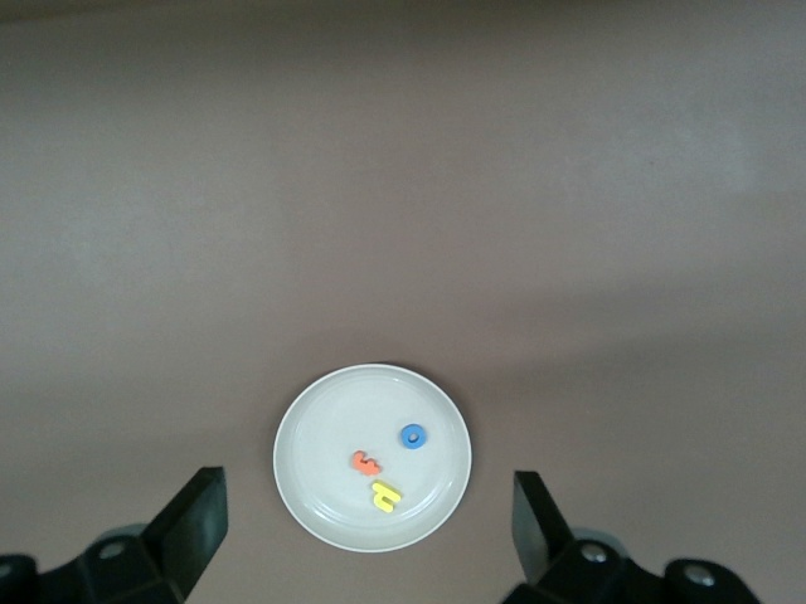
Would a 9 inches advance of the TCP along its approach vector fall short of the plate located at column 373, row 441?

Yes

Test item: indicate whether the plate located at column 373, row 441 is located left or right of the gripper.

Left

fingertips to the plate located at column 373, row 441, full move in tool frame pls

Left by 0.8 inches, down by 4.8 inches and forward by 13.0 inches

